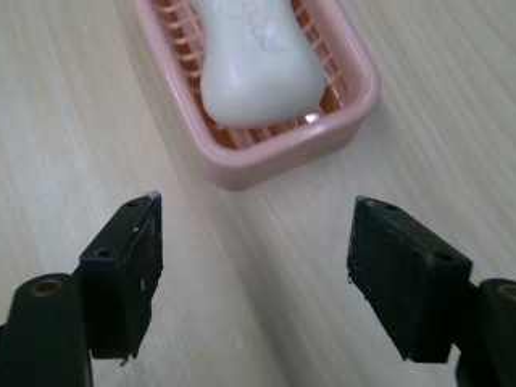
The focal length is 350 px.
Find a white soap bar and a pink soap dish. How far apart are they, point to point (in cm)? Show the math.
White soap bar: at (263, 76), depth ≈ 13.4 cm
Pink soap dish: at (244, 157), depth ≈ 14.1 cm
Gap in the image plane ≈ 3.1 cm
Depth gap = 14.1 - 13.4 = 0.7 cm
Straight-line distance = √(gap in the image plane² + depth gap²) = √(3.1² + 0.7²) = 3.2 cm
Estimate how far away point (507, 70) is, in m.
0.18
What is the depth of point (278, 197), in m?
0.17
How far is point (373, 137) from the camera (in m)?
0.18
